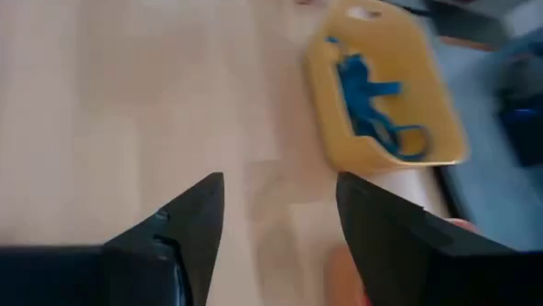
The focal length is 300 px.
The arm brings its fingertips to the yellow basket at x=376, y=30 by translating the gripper 15.7 cm right, 5.3 cm up and 31.9 cm forward.
